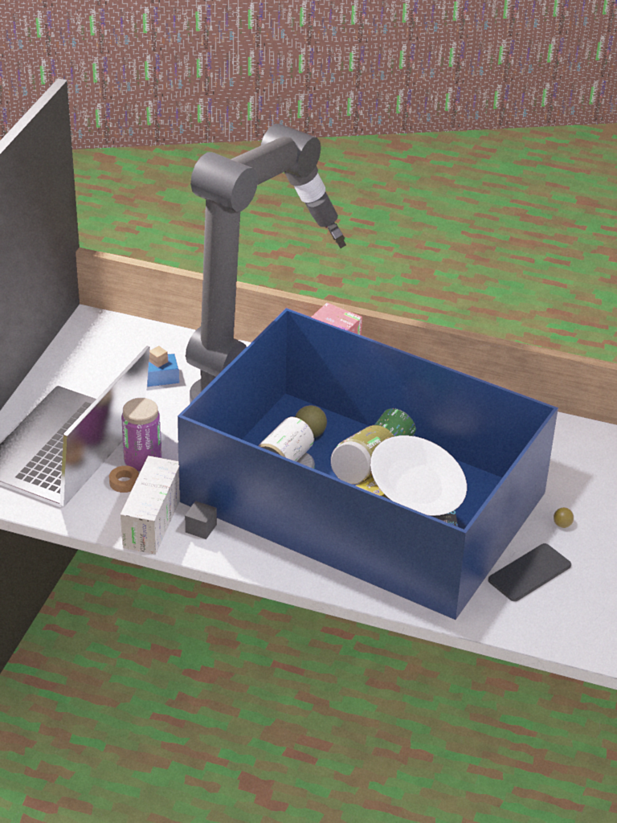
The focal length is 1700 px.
<question>What depth would a depth sensor at the camera report for the phone seen at (529, 572)?
A) 10.4 ft B) 2.9 ft C) 6.8 ft D) 4.5 ft</question>
<answer>A</answer>
<question>Does the camera see the surface at (297, 57) from a shorter distance than the jar seen at (357, 454)?
A) No B) Yes</question>
<answer>A</answer>
<question>The surface at (276, 284) or the block seen at (201, 520): which one is nearer the camera?
A) the surface at (276, 284) B) the block seen at (201, 520)</question>
<answer>B</answer>
<question>How far is the surface at (192, 497) from me, looking through this camera?
A) 10.8 ft B) 5.3 ft</question>
<answer>A</answer>
<question>Roughly how far is the block seen at (201, 520) from the phone seen at (529, 572) in the actual scene?
A) 2.1 ft B) 1.2 ft</question>
<answer>A</answer>
<question>distance from the jar seen at (357, 454) to the surface at (297, 57)?
A) 12.6 ft B) 18.2 ft C) 8.6 ft</question>
<answer>C</answer>
<question>depth from camera for the surface at (132, 500)
A) 10.4 ft B) 5.5 ft C) 19.9 ft D) 37.9 ft</question>
<answer>A</answer>
<question>The surface at (473, 549) — depth?
A) 48.7 ft B) 16.9 ft C) 9.9 ft D) 28.7 ft</question>
<answer>C</answer>
